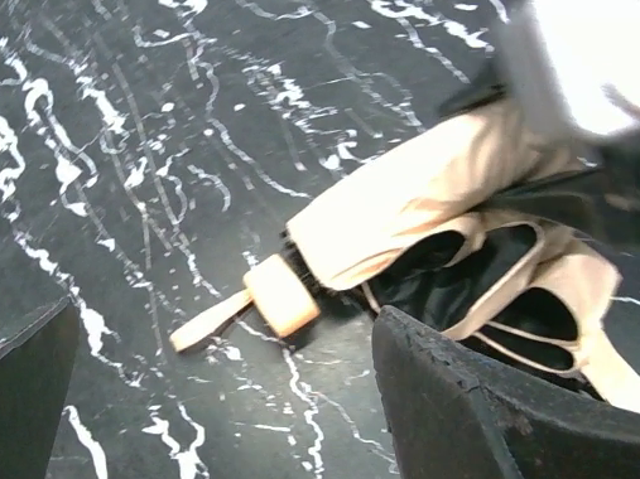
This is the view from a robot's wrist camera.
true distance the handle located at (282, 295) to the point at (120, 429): 11.5 cm
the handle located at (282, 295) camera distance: 29.3 cm
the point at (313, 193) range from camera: 33.5 cm
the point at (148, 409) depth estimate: 28.6 cm
